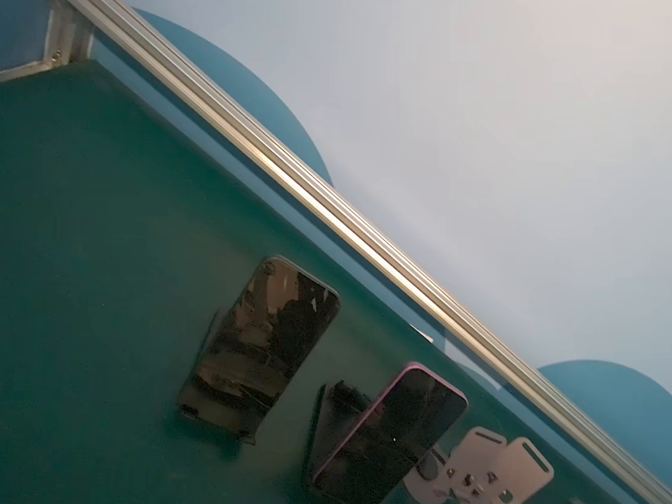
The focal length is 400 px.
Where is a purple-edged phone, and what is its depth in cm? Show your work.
Position in the image: (419, 405)
Endpoints: (333, 498), (443, 380)
Size in the image = sqrt((443 - 333)^2 + (498 - 380)^2) = 161 px
Actual size ≈ 14.3 cm
Distance from the camera = focal length * actual size / size in the image = 400 * 14.3 / 161 = 35.5 cm
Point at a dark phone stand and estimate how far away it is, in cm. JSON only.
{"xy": [343, 403], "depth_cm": 44.8}
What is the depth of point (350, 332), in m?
0.530
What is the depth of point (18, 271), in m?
0.327
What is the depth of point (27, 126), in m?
0.401
